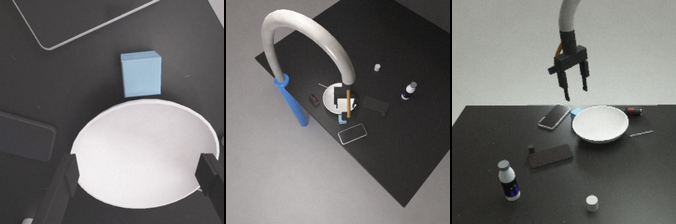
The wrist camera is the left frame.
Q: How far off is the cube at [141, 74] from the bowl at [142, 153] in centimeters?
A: 14.3
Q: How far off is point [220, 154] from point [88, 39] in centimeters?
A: 26.4
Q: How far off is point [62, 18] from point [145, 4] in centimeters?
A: 8.3
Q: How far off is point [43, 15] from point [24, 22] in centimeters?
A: 2.6
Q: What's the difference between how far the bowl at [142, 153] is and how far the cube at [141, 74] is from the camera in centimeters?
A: 9.7
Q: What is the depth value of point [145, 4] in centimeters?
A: 15.5
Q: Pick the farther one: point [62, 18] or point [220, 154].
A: point [220, 154]
